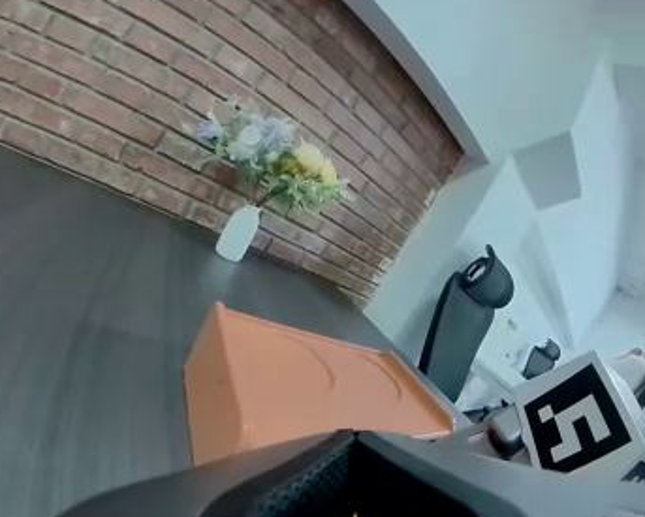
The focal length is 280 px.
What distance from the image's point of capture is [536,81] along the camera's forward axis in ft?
2.596

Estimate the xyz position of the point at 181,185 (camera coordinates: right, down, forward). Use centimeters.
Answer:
(-33.1, -17.8, 64.6)

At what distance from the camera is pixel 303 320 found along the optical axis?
1.714 feet

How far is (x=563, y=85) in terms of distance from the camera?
2.421 feet

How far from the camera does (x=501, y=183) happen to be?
34.06 inches

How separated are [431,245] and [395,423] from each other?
0.814 m

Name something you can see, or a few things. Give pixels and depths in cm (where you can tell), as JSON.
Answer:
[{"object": "brick wall", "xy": [31, 32]}, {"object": "office chair", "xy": [471, 318], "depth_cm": 86.9}, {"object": "box", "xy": [292, 378], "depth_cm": 20.7}]

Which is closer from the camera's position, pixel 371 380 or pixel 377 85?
pixel 371 380

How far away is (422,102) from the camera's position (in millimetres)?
828

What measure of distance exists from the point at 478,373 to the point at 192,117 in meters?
1.478

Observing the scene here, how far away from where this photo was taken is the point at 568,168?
0.805 metres

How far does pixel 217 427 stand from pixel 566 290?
2.646 metres

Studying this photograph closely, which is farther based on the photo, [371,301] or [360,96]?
[371,301]

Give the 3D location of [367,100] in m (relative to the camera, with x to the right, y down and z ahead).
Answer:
(0.119, -0.447, 0.759)

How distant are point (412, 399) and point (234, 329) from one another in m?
0.208

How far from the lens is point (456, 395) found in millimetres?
950

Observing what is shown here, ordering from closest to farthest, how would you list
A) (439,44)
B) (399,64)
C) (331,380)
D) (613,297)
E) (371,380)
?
(331,380)
(371,380)
(439,44)
(399,64)
(613,297)

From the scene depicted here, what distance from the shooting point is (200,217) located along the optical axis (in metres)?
0.692
